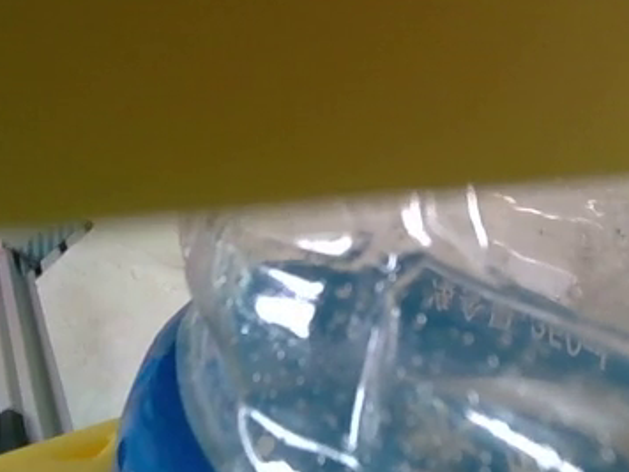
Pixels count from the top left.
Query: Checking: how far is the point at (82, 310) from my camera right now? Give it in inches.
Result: approximately 21.2 in
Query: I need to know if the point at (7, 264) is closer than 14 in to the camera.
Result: no
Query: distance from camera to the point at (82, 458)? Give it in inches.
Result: approximately 3.3 in
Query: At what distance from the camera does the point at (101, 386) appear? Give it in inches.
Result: approximately 18.8 in
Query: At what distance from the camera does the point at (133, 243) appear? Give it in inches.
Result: approximately 21.8 in
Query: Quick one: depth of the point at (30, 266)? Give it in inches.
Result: approximately 24.5 in
